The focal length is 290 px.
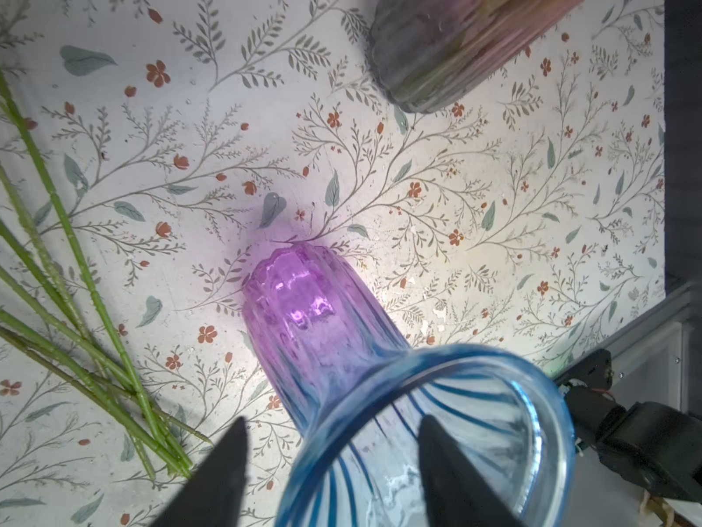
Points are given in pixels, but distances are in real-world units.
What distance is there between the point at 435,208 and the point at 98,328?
332mm

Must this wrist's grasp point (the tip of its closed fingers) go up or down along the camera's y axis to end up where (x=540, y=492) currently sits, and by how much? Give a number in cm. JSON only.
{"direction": "down", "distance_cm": 2.4}

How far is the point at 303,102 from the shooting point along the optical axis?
25.9 cm

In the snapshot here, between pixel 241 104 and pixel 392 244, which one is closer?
pixel 241 104

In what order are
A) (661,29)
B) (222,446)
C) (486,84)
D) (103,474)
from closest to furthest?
(222,446), (103,474), (486,84), (661,29)

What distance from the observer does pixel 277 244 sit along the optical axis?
0.894 feet

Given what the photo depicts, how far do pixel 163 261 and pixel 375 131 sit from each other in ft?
0.726

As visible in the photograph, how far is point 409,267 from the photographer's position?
13.00 inches

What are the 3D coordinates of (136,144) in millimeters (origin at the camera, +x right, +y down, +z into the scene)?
(-167, -86, 218)

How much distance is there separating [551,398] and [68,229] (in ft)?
0.933

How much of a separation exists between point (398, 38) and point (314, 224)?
0.154 meters

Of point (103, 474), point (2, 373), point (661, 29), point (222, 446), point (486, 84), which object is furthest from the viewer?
point (661, 29)

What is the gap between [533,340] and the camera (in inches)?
16.74

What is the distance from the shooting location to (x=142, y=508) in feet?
0.875

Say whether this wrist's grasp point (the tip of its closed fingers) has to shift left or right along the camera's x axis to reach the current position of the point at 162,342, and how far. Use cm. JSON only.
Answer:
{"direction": "left", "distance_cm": 16.0}

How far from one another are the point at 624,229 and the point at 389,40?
44.3 cm

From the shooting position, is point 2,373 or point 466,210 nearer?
point 2,373

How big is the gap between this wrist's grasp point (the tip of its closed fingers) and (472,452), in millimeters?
63

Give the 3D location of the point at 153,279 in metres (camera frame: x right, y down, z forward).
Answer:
(-0.166, 0.013, 0.239)

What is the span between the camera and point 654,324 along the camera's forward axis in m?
0.529

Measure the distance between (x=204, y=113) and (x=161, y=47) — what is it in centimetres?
5.0

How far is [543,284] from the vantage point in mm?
413

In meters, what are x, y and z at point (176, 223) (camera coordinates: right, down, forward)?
(-0.146, -0.031, 0.238)

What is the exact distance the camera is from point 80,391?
0.224m

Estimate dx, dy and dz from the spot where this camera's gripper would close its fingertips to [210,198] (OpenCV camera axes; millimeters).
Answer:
(-113, -103, 151)

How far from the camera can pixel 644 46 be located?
40.3cm
